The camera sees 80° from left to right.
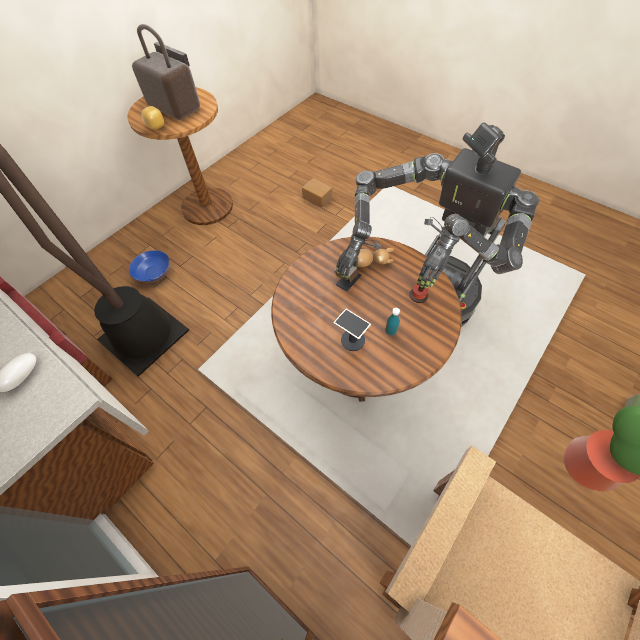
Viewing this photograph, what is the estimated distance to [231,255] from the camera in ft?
9.82

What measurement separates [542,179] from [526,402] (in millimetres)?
2140

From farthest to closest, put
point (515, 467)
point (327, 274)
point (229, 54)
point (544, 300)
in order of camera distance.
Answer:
point (229, 54)
point (544, 300)
point (515, 467)
point (327, 274)

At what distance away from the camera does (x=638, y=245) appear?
9.605 feet

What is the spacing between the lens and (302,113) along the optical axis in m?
4.02

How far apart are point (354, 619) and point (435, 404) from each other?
3.798 ft

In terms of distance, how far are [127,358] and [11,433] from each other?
112.8cm

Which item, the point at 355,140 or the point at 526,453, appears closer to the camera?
the point at 526,453

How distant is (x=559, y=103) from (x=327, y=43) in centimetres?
221.9

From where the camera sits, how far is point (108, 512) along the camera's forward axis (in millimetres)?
2047

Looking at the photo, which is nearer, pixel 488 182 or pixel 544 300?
pixel 488 182

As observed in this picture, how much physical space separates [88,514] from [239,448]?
793 millimetres

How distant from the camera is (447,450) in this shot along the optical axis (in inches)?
84.45

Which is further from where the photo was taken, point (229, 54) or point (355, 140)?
point (355, 140)

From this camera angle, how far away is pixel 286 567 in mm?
1892

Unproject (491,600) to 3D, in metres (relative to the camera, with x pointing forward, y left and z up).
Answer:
(1.360, -0.614, -1.004)

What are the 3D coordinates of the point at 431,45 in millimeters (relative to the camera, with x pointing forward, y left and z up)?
(3158, -926, 2280)

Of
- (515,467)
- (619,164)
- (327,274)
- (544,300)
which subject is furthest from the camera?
(619,164)

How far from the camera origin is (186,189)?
3426mm

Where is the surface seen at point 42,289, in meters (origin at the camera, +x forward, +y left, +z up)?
(2.867, 2.093, 0.230)

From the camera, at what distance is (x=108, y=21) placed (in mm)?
2367

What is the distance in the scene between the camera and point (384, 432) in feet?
7.25

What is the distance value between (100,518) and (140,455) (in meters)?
0.36
